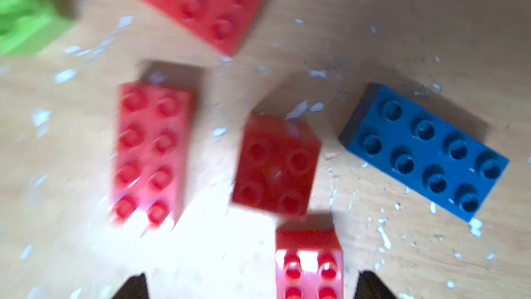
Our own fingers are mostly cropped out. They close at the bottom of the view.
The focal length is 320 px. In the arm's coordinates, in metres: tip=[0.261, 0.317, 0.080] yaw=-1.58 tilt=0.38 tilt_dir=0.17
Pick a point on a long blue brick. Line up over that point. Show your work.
Long blue brick: at (414, 145)
Spot straight below the gripper: (254, 199)
Gap right in the image ~ 0.070 m
Gap up in the image ~ 0.033 m
Image right, in the arm's axes = (cos(yaw), sin(yaw)) = (cos(-1.58), sin(-1.58)) = (-0.009, -1.000)
Image up, in the arm's axes = (-sin(yaw), cos(yaw)) = (1.000, -0.009)
Move = gap right * image right + gap up * image up = 0.070 * (-0.009, -1.000) + 0.033 * (1.000, -0.009) = (0.032, -0.070) m
Goal = tip + move = (0.261, 0.317) + (0.032, -0.070) = (0.293, 0.247) m
Distance to move = sqrt(0.032**2 + (-0.070)**2) = 0.077 m
Already lined up (within 0.02 m)? 0.077 >= 0.02, so no
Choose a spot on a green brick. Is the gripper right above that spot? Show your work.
Green brick: at (12, 6)
Spot straight below the gripper: (254, 199)
Gap right in the image ~ -0.112 m
Gap up in the image ~ 0.089 m
Image right, in the arm's axes = (cos(yaw), sin(yaw)) = (cos(-1.58), sin(-1.58)) = (-0.009, -1.000)
Image up, in the arm's axes = (-sin(yaw), cos(yaw)) = (1.000, -0.009)
Move = gap right * image right + gap up * image up = -0.112 * (-0.009, -1.000) + 0.089 * (1.000, -0.009) = (0.090, 0.111) m
Goal = tip + move = (0.261, 0.317) + (0.090, 0.111) = (0.351, 0.428) m
Distance to move = sqrt(0.090**2 + 0.111**2) = 0.143 m
Lined up (within 0.02 m)? 0.143 >= 0.02, so no
